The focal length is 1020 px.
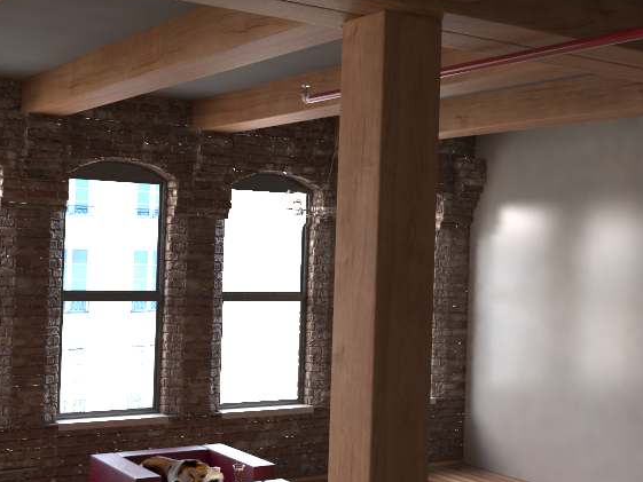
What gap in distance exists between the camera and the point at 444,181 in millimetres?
10228

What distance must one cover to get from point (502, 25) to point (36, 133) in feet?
15.4

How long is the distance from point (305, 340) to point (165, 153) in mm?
2275

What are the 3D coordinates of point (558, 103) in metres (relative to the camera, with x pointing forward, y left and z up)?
(7.12, -1.67, 0.97)

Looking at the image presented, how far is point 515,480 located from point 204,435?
3059 millimetres

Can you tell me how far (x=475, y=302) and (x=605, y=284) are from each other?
1725 millimetres

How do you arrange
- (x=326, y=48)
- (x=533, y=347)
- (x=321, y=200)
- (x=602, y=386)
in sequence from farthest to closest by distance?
1. (x=533, y=347)
2. (x=602, y=386)
3. (x=321, y=200)
4. (x=326, y=48)

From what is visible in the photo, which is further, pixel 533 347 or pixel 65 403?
pixel 533 347

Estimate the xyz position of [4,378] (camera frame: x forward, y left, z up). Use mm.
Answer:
(7921, 2473, -1071)

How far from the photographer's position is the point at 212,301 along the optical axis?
8.87 meters

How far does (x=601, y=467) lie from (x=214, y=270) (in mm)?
3811

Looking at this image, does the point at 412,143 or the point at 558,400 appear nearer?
the point at 412,143

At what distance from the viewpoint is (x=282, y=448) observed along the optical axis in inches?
365

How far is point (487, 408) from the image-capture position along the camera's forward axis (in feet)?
33.4

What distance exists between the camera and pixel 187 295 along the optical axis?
8.74m

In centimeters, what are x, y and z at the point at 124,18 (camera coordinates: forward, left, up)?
(563, 109, 123)

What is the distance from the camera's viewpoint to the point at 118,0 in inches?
205

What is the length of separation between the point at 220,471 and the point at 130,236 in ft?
7.33

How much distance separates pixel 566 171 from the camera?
9.39 metres

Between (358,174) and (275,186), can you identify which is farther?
(275,186)

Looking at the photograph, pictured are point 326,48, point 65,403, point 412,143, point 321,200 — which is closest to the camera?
point 412,143

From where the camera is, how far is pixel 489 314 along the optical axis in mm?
10193

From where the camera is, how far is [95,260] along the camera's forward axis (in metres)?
8.49
